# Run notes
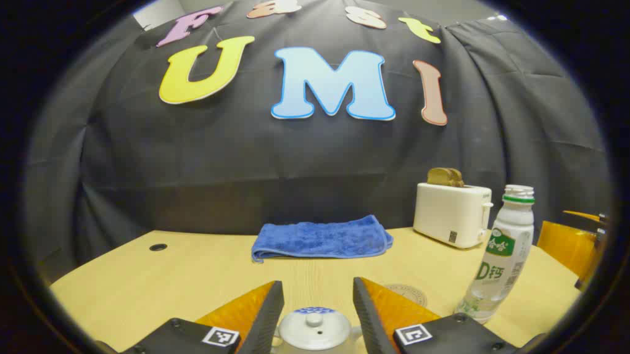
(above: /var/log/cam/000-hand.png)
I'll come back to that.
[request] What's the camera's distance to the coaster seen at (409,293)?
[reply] Roughly 235mm.
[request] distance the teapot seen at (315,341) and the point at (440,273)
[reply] Roughly 325mm.
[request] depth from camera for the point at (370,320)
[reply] Roughly 73mm.
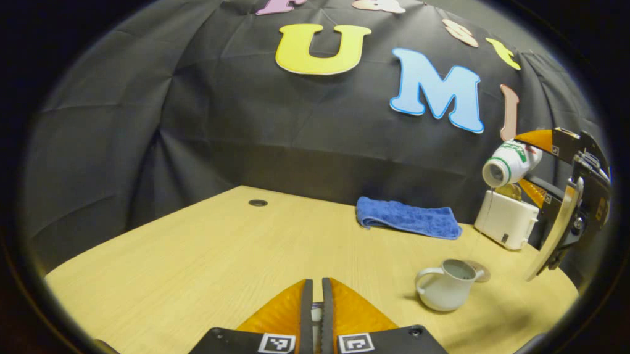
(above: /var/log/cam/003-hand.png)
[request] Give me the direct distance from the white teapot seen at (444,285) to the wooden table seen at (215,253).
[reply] Roughly 358mm.
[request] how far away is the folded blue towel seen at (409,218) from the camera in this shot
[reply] Roughly 525mm.
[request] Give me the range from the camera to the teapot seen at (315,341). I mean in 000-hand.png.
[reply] Roughly 87mm.
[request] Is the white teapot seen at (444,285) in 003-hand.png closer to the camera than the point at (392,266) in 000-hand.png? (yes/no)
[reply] Yes.
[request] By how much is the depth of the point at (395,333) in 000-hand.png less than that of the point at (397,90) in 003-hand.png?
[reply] 534mm.
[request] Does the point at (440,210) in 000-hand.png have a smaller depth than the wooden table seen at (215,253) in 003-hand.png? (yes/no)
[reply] No.
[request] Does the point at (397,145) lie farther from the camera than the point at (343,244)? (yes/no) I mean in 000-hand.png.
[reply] Yes.
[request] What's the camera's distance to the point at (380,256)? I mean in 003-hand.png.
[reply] Roughly 339mm.
